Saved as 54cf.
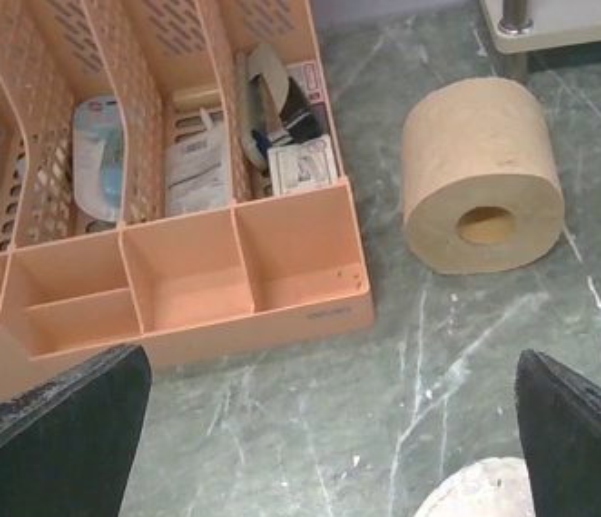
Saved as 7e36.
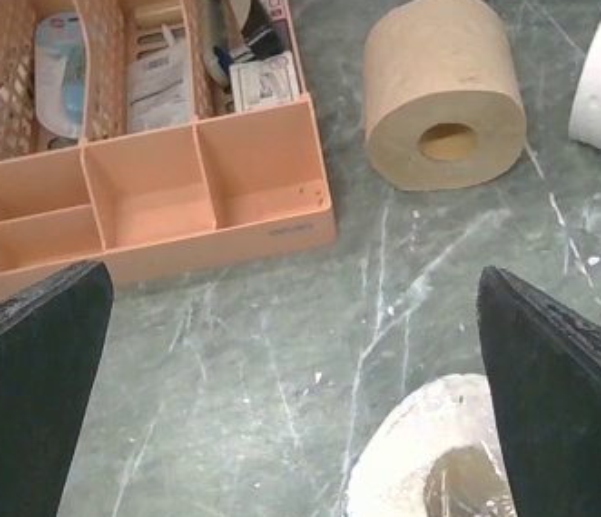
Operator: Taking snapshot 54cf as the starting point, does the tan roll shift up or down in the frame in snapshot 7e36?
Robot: up
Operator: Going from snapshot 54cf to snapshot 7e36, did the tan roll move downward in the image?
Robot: no
